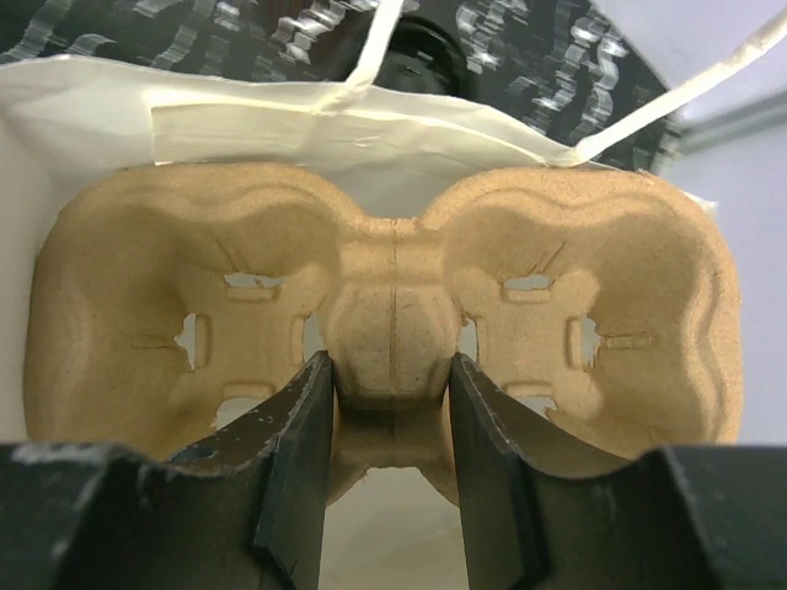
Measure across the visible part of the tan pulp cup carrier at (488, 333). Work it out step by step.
True size ≈ 21.2 cm
Edge pixels: (29, 326), (739, 338)
Size in pixels = √((739 - 29)² + (338 - 326)²) = 710 px
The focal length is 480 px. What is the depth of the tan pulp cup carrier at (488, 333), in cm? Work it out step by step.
Depth = focal length × true size / size in pixels = 480 × 21.2 / 710 = 14.3 cm
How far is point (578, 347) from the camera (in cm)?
18.0
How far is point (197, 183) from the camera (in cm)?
14.3
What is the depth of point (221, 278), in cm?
17.4
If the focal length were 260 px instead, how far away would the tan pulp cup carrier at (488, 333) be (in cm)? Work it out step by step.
Depth = focal length × true size / size in pixels = 260 × 21.2 / 710 = 7.8 cm
